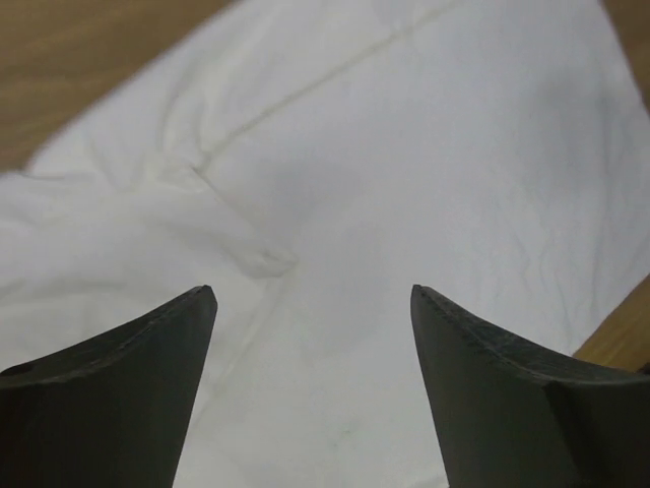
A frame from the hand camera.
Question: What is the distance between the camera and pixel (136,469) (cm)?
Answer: 8.9

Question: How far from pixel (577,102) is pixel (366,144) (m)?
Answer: 0.231

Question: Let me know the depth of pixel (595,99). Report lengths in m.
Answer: 0.391

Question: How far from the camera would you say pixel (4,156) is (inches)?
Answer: 9.7

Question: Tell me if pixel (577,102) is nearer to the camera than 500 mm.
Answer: yes

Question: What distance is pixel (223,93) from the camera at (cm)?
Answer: 27.9

